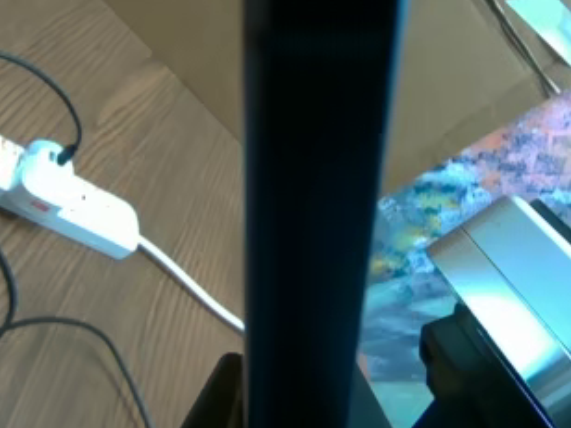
What distance is pixel (65, 267) from the camera at? In metres, please. Answer in a sentence. Answer: That's 0.571 metres.
how far is pixel (291, 349) from pixel (386, 36) in real life
In metres, please. Tell me briefly. Answer: About 0.030 metres, straight-line.
Which is at a greater distance from the camera, pixel (508, 234) or pixel (171, 356)? Answer in a sentence. Answer: The more distant is pixel (171, 356).
Estimate depth: pixel (145, 138). In metres, please. Answer in a sentence. Answer: I'd say 0.788 metres.
What's the distance from my viewpoint to pixel (386, 36)? In metres, please. Answer in a sentence. Answer: It's 0.043 metres away.
Find the distance between pixel (431, 367) and the camera. In metres, please. Tell me briefly. Answer: 0.184 metres or so.
